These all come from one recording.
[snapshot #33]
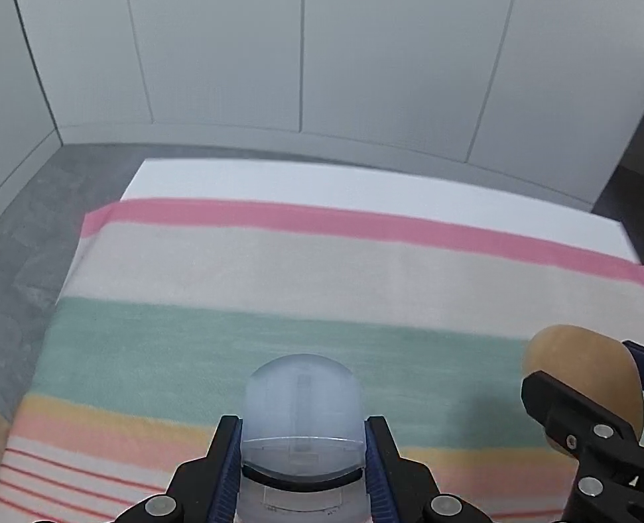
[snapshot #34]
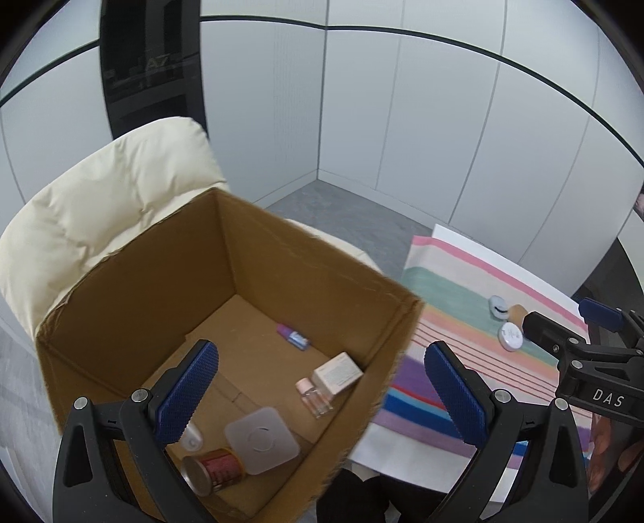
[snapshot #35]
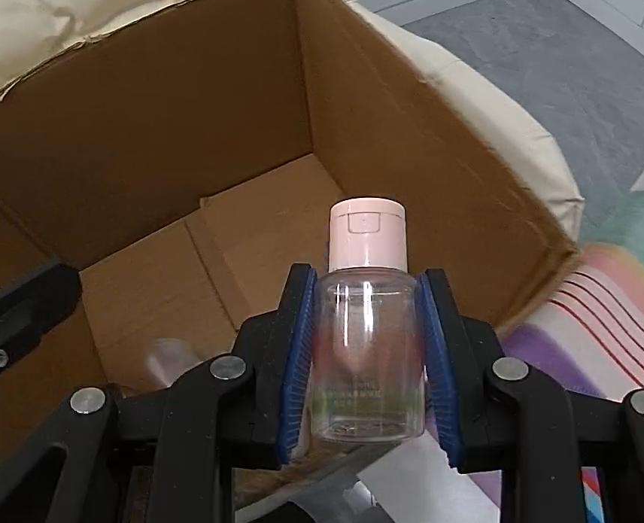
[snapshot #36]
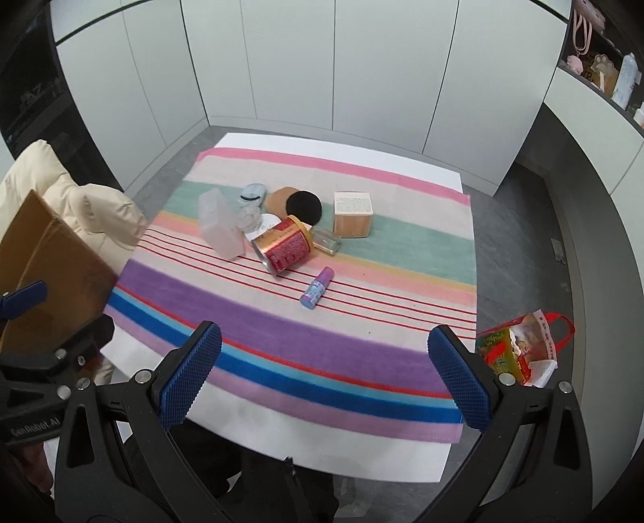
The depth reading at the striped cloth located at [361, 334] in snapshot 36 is 28.5 centimetres.
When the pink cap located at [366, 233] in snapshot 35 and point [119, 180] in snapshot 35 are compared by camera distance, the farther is point [119, 180] in snapshot 35.
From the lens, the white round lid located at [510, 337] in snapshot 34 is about 33.6 centimetres away.
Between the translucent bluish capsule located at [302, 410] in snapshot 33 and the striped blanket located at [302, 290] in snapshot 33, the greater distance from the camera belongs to the striped blanket.
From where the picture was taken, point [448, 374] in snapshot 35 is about 8.2 centimetres away.
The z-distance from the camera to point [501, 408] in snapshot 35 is 7.4 centimetres.
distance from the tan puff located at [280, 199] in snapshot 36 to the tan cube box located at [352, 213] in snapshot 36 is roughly 12.5 centimetres
